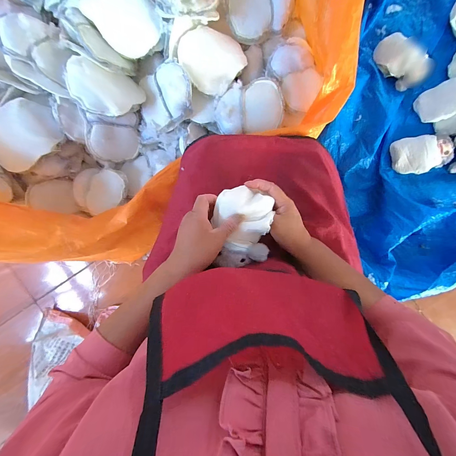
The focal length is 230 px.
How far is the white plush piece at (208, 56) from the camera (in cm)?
56.9
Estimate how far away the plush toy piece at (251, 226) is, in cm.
37.0
